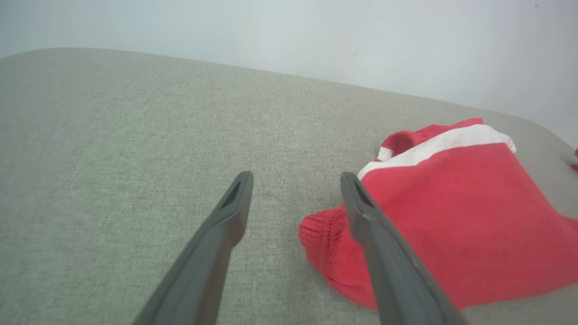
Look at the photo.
viewer distance to pixel 209,177 - 0.173 m.
distance camera to pixel 264,239 - 0.149 m.
farthest of pixel 352,14 and pixel 91,309 - Pixel 352,14.
nearest to cam (pixel 441,169|pixel 134,71) - Pixel 441,169.
